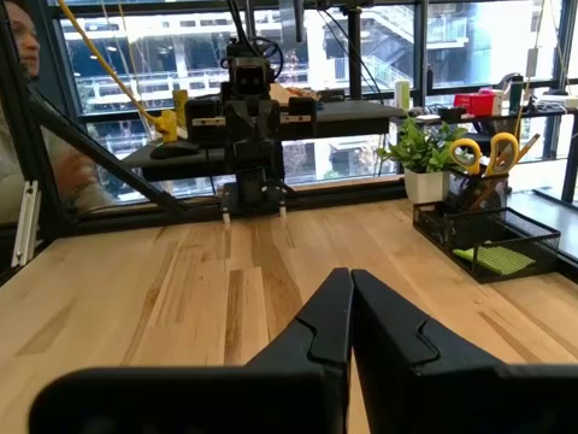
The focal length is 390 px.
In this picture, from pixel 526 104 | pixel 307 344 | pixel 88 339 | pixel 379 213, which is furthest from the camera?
pixel 526 104

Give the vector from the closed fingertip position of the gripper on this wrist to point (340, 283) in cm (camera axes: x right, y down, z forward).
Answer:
(-0.6, -0.3, -1.5)

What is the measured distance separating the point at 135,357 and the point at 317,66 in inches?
118.20

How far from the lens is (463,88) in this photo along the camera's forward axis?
11.348ft

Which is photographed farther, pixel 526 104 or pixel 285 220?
pixel 526 104

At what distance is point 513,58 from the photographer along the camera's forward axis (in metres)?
3.42

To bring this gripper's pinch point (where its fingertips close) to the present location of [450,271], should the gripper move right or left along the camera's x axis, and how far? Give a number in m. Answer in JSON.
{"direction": "right", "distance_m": 0.192}

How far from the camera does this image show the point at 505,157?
512mm

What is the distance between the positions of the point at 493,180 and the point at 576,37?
13.484 ft

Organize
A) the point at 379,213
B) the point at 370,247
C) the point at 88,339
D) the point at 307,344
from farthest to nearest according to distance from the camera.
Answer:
the point at 379,213 > the point at 370,247 > the point at 88,339 > the point at 307,344

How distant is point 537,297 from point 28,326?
58.1 cm

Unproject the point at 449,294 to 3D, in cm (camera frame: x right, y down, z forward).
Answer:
(18.8, 9.1, 44.3)

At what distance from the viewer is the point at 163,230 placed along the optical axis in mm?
726

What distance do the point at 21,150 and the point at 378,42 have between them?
3.26m

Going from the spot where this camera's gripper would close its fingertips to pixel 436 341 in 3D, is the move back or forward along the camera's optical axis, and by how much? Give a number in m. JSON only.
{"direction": "back", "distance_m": 0.045}

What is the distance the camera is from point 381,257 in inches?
21.66

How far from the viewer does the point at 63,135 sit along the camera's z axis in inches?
26.88

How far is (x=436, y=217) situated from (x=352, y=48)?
3.464ft

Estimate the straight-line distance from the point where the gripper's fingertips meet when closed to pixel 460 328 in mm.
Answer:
331

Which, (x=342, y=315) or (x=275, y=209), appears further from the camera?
(x=275, y=209)

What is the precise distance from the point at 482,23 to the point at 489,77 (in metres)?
0.47

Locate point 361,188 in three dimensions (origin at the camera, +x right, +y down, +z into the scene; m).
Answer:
(0.155, -0.059, 0.816)

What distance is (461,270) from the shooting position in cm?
49.1

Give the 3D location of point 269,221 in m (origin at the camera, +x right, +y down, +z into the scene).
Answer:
(-0.035, 0.008, 0.727)

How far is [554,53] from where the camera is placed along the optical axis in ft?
11.21

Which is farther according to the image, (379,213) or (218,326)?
(379,213)

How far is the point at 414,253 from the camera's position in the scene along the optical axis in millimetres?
552
